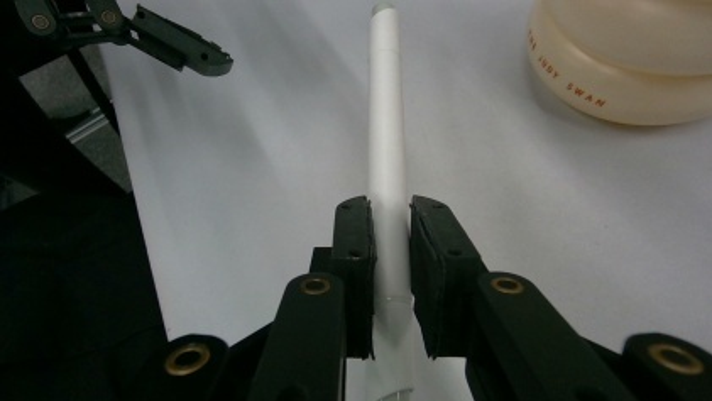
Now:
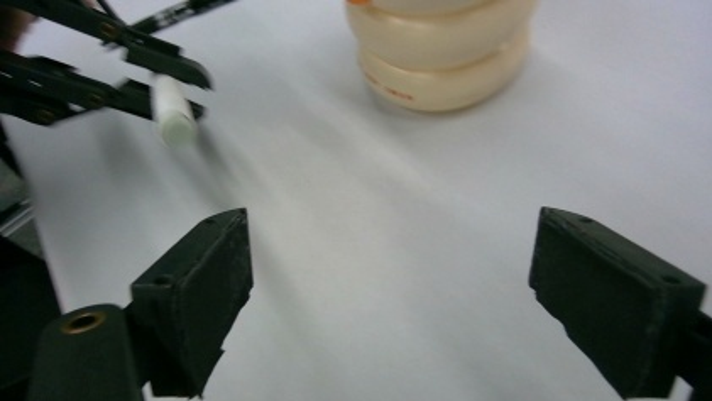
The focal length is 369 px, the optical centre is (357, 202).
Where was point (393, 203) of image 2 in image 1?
[550, 233]
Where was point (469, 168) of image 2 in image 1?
[659, 208]
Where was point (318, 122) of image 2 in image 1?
[460, 108]
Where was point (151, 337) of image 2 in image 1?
on the gripper
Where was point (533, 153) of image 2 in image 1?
out of view
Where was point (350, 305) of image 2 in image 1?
hidden
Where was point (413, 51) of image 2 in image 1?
[648, 49]
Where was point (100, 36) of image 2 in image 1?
moved
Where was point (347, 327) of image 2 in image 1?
hidden
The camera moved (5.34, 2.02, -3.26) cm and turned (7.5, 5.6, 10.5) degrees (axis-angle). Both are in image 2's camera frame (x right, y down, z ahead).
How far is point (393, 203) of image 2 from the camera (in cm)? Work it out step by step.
Match in image 1: (550, 233)
Lens distortion: small
Corrected for the turn = (550, 233) rotated by (-7.5, -5.6, -10.5) degrees = (515, 248)
Disparity in x = 515 - 393 = 122 px
Pixels from centre = 515 - 357 = 158 px
Depth = (focal length · move right - pixels from centre · move ahead) / disparity = (369 · 5.34 - 158 · (-3.26)) / 122 = (1970.46 - (-515.08)) / 122 = 2485.54 / 122 = 20.4 cm
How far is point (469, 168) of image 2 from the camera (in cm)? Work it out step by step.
Match in image 1: (659, 208)
Lens distortion: small
Corrected for the turn = (659, 208) rotated by (-7.5, -5.6, -10.5) degrees = (604, 206)
Disparity in x = 604 - 469 = 135 px
Pixels from centre = 604 - 357 = 247 px
Depth = (focal length · move right - pixels from centre · move ahead) / disparity = (369 · 5.34 - 247 · (-3.26)) / 135 = (1970.46 - (-805.22)) / 135 = 2775.68 / 135 = 20.6 cm
